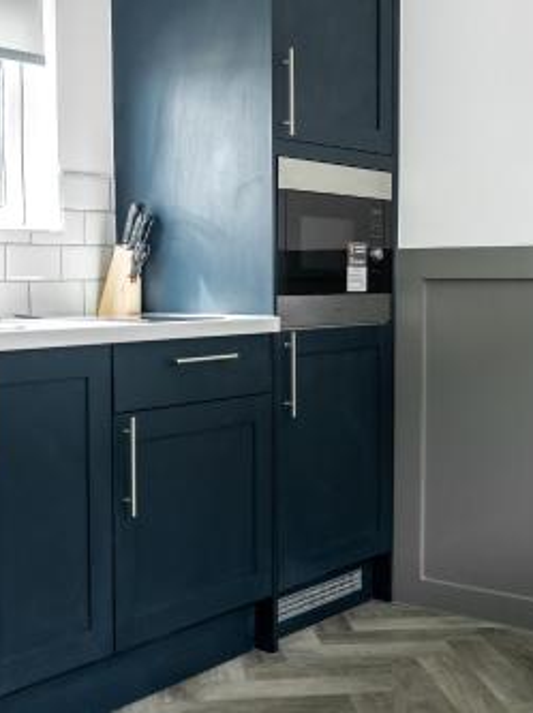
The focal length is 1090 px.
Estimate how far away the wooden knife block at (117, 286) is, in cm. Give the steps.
Edge pixels: (119, 244), (119, 319)
Real size ≈ 22.4 cm
Size in the image = 319 - 244 = 75 px
Distance = focal length * real size / size in the image = 1090 * 22.4 / 75 = 325.5 cm
